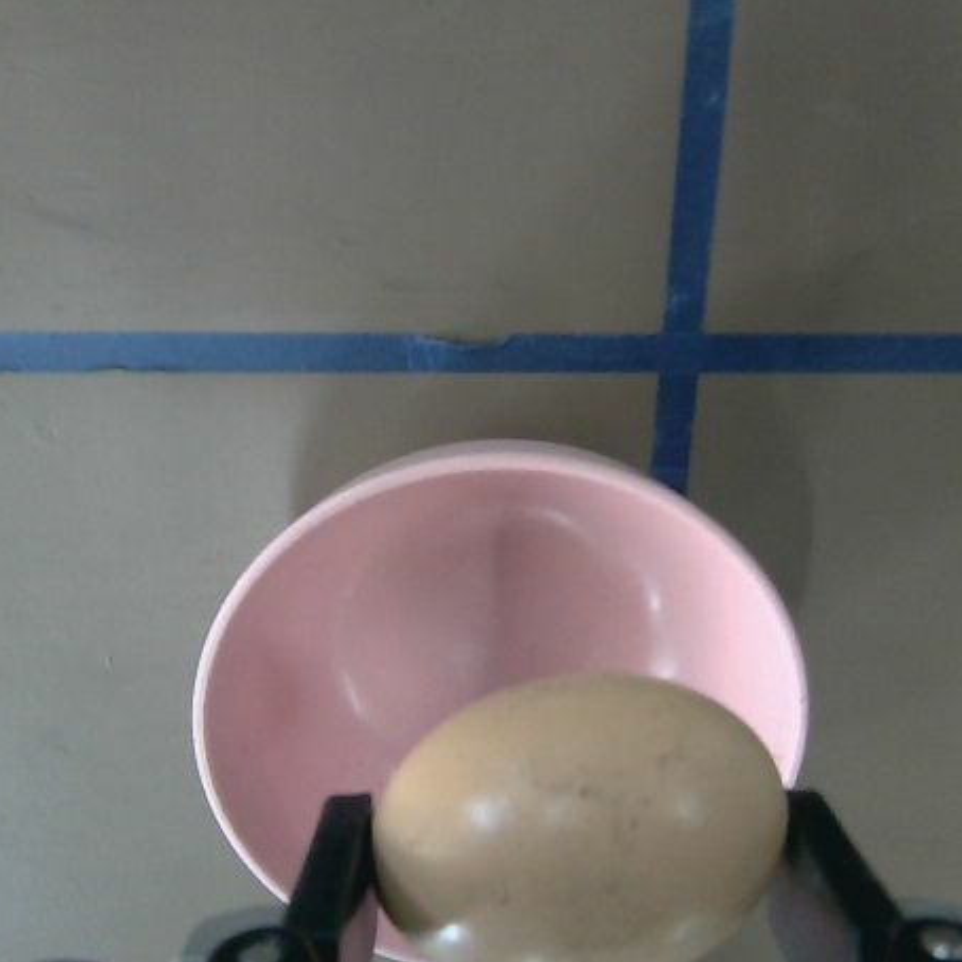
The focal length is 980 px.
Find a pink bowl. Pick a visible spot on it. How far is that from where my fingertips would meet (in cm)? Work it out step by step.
Where the fingertips would meet: at (568, 842), depth ≈ 16.0 cm
Pink bowl: at (479, 566), depth ≈ 24.5 cm
Ahead = object depth − fingertip depth = 24.5 − 16.0 = 8.5 cm
Right of the fingertips ≈ -1.6 cm
Down from the fingertips ≈ -3.8 cm
Total distance = √(ahead² + right² + down²) = √(8.5² + (-1.6)² + (-3.8)²) = 9.4 cm
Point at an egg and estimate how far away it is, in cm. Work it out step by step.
Location: (579, 835)
Edge pixels: (375, 856), (785, 811)
Apparent size = √((785 − 375)² + (856 − 811)²) = 412 px
Actual size ≈ 6.1 cm
Depth = focal length × actual size / apparent size = 980 × 6.1 / 412 = 14.5 cm
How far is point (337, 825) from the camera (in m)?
0.14
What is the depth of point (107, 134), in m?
0.21
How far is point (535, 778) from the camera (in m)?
0.14
